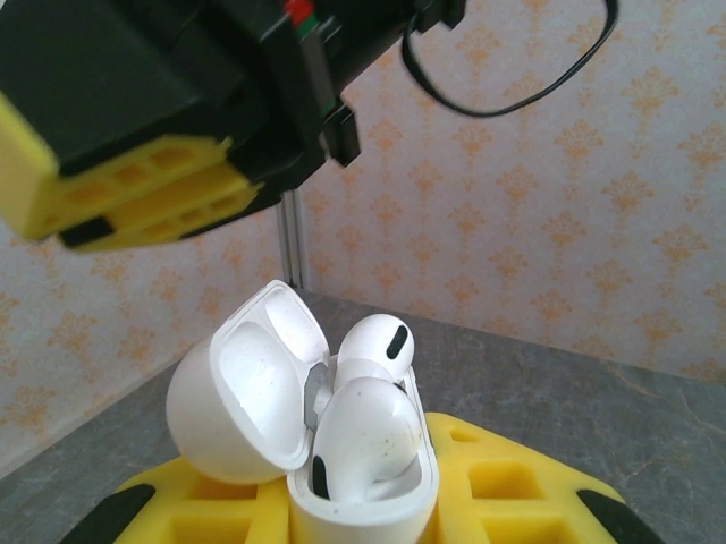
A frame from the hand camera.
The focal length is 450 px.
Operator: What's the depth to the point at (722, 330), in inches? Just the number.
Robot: 23.1
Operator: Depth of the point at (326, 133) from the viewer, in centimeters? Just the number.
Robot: 15.5
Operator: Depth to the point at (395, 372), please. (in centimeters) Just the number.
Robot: 7.9
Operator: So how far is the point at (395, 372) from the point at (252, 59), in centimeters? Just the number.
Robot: 7.8
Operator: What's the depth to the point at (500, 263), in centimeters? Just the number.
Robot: 70.1
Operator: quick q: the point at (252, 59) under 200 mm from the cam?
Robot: yes
